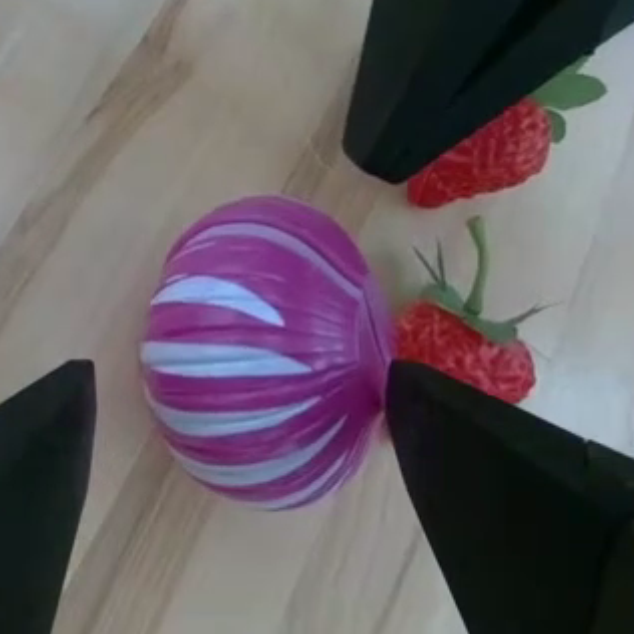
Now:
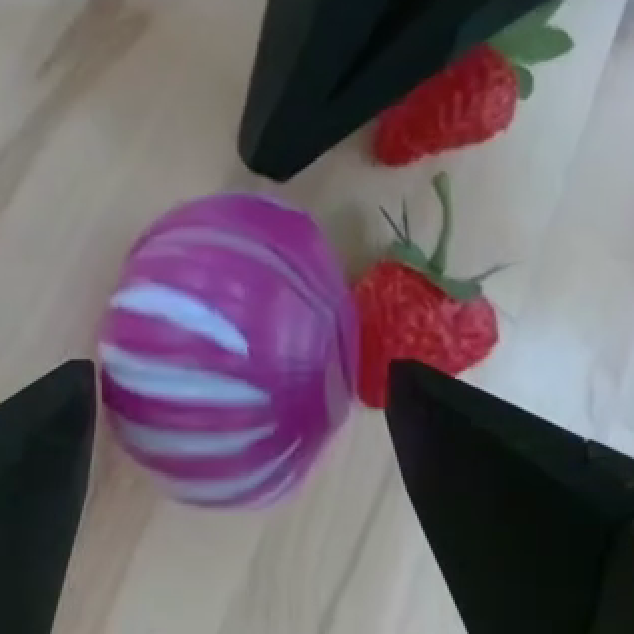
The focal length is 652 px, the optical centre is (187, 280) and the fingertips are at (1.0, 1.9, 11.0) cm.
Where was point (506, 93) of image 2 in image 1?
[540, 138]
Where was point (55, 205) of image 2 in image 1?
[99, 246]
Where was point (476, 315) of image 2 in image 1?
[513, 359]
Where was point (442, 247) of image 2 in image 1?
[477, 290]
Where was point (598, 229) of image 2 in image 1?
out of view
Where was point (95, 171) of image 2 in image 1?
[137, 214]
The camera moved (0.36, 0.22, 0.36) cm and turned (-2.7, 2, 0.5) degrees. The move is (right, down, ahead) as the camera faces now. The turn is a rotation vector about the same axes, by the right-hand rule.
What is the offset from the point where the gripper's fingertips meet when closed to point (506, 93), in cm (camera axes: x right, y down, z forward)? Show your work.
In image 1: (540, 138)
Lens distortion: small, but the parallax is too slight for a reliable depth
Depth by eye ~ 15.2 cm
Right of the camera = (x - centre x) * depth / focal length = (506 - 187) * 15.2 / 652 = 7.4 cm
Down from the camera = (y - centre y) * depth / focal length = (93 - 280) * 15.2 / 652 = -4.4 cm
From the fingertips = (right, down, depth) - fingertips = (7.4, -4.4, 15.2) - (1.0, 1.9, 11.0) = (6.4, -6.3, 4.2) cm
Would closing now pinch that exact spot? no
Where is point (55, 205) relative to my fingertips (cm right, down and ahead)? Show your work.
In image 1: (99, 246)
Lens distortion: small
With the camera's turn undone = (99, 246) rotated by (2.7, -2, -0.5) degrees = (75, 216)
Disparity in x = 75 - 55 = 20 px
Pixels from centre = 75 - 187 = -112 px
Depth = (focal length * move right - pixels from centre * move ahead) / disparity = (652 * 0.36 - (-112) * 0.36) / 20 = (234.72 - (-40.32)) / 20 = 275.04 / 20 = 13.8 cm
Right of the camera = (x - centre x) * depth / focal length = (55 - 187) * 13.8 / 652 = -2.8 cm
Down from the camera = (y - centre y) * depth / focal length = (205 - 280) * 13.8 / 652 = -1.6 cm
From the fingertips = (right, down, depth) - fingertips = (-2.8, -1.6, 13.8) - (1.0, 1.9, 11.0) = (-3.8, -3.5, 2.8) cm
Would closing now pinch that exact spot? no
